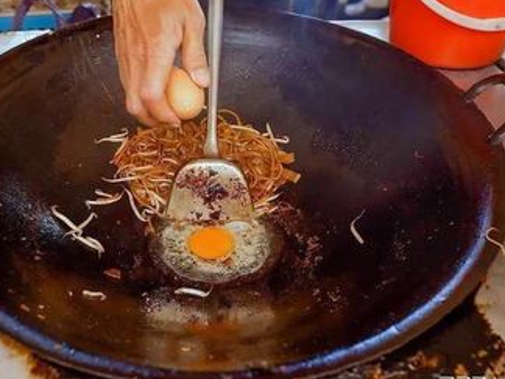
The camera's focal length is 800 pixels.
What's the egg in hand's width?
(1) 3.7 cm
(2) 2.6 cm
1
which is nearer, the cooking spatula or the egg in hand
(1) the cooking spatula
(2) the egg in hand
2
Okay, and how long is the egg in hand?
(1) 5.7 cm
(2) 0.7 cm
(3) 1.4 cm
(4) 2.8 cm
1
